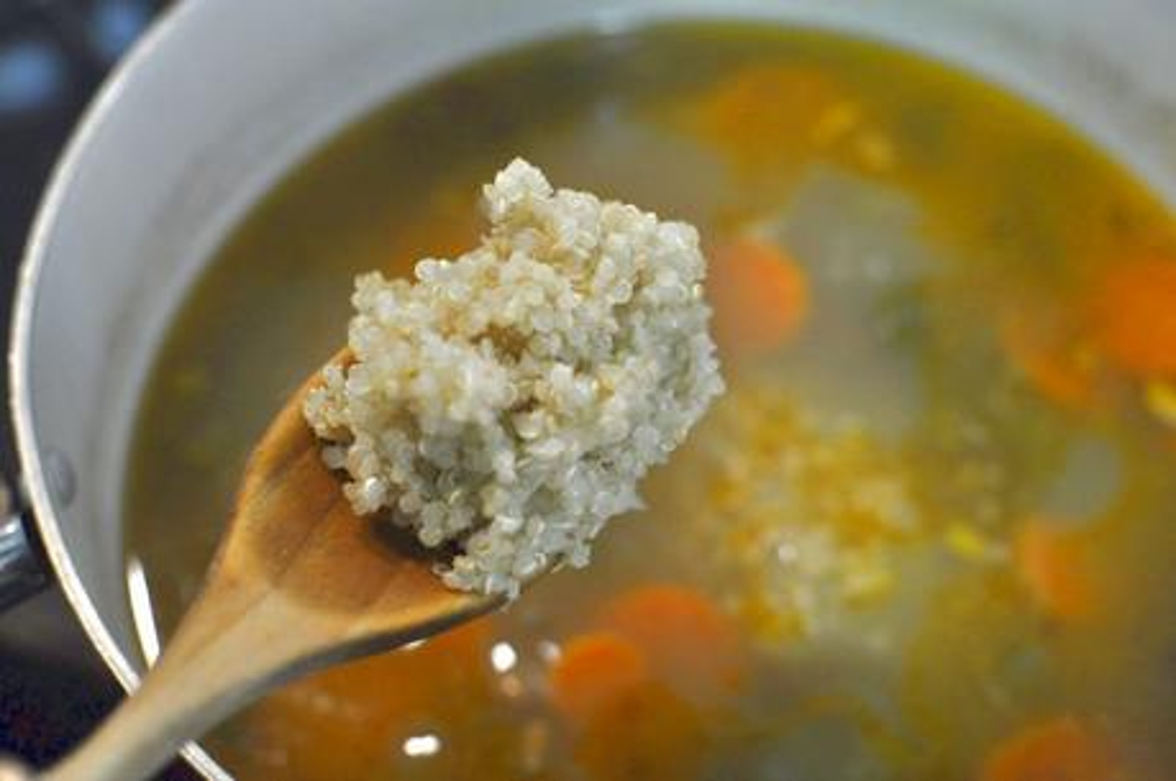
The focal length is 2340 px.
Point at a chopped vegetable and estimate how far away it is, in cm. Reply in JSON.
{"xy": [680, 638], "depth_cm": 42.7}
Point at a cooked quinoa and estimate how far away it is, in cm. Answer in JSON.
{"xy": [521, 380], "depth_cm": 34.4}
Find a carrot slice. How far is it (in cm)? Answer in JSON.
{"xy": [1054, 754], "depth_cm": 41.6}
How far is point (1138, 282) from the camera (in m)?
0.468
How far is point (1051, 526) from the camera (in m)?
0.437
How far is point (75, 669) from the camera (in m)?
0.417
